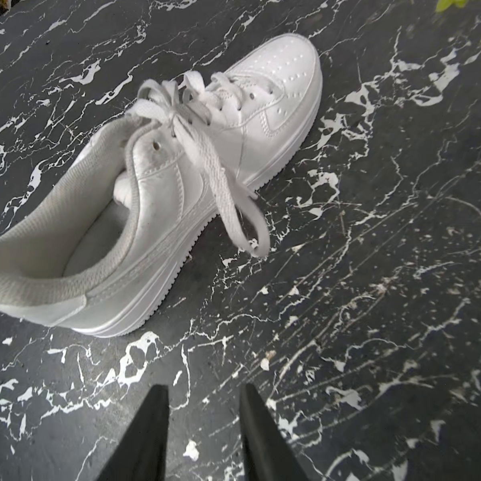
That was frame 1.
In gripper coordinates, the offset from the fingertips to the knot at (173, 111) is 1.8 cm left, 8.3 cm up and 9.8 cm forward.
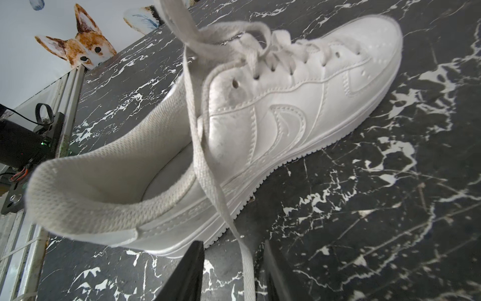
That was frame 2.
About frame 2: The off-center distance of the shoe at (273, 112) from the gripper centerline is 2.2 cm right.
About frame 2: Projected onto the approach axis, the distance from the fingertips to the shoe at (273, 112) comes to 3.4 cm.
